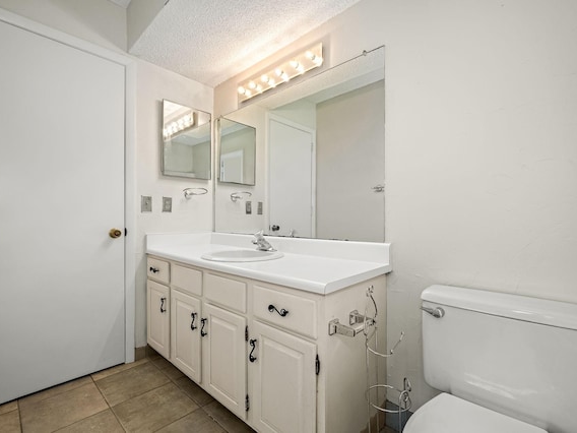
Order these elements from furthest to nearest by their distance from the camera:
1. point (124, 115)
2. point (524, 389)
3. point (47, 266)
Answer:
point (124, 115), point (47, 266), point (524, 389)

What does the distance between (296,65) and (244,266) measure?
128 centimetres

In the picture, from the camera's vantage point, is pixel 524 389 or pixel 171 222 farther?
pixel 171 222

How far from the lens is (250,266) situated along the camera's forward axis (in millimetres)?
1278

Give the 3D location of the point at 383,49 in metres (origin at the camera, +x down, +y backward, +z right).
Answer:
(-0.82, -1.40, 0.46)

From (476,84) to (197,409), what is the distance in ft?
6.58

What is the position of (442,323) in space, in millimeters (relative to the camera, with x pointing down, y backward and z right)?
(402, -1080, 574)

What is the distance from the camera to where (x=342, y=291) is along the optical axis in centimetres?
108

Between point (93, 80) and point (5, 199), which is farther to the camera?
point (93, 80)

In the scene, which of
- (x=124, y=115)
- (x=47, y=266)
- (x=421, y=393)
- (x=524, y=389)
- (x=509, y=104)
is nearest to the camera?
(x=524, y=389)

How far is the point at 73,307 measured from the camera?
5.54 feet

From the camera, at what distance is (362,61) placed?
148 cm

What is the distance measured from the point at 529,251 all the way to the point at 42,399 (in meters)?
2.46

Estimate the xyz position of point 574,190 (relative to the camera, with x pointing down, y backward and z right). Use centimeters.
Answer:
(-9, -97, 94)

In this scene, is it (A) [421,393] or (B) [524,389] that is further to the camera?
(A) [421,393]

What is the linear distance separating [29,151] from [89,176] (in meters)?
0.31

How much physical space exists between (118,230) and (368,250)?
1.62 metres

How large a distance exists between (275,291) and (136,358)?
1.51m

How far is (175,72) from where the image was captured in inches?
85.5

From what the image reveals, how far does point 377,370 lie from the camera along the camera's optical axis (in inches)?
52.4

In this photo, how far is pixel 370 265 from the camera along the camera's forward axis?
1345mm

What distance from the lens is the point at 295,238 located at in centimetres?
176

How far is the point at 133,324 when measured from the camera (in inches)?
76.5
